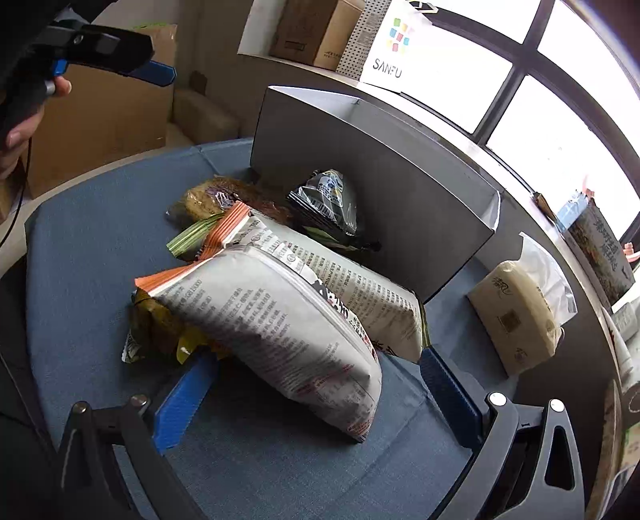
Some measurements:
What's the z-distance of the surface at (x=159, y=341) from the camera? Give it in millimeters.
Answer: 132
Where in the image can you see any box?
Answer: (x=360, y=160)
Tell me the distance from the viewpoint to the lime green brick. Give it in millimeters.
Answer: lime green brick not found
